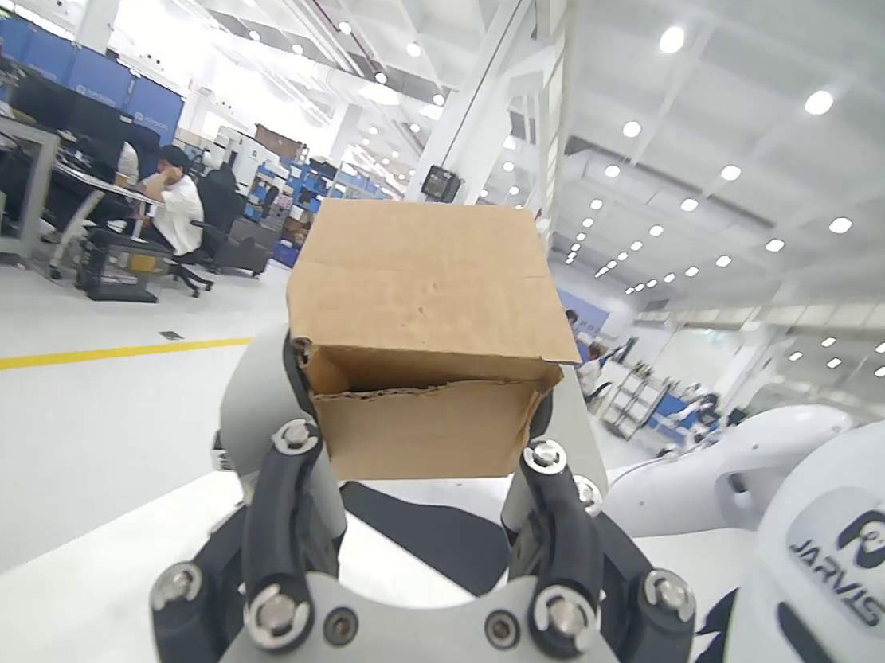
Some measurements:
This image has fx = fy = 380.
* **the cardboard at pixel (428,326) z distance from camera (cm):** 10
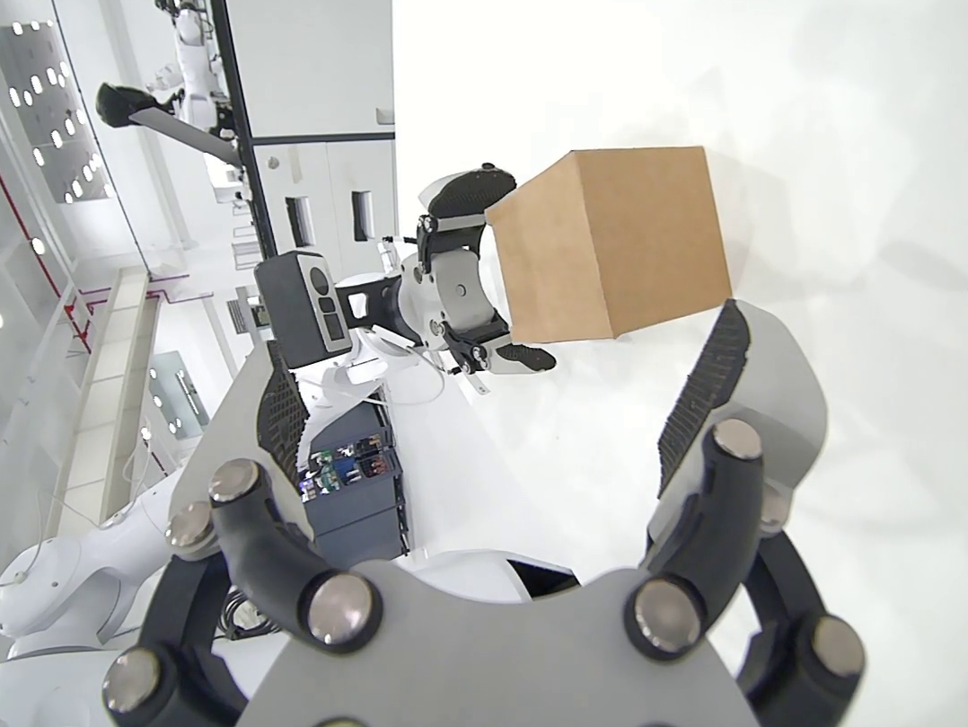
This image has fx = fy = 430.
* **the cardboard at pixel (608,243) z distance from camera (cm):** 18
